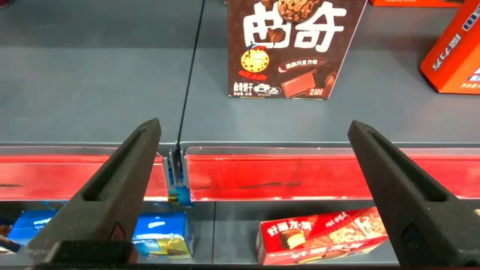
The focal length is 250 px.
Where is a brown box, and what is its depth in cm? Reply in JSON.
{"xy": [290, 34], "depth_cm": 20.5}
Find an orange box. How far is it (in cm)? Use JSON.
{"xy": [451, 64], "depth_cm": 24.6}
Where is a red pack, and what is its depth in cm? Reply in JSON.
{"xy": [305, 239], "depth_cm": 48.5}
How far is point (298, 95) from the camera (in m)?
0.25
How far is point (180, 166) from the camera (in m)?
0.22
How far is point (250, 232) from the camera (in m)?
0.60
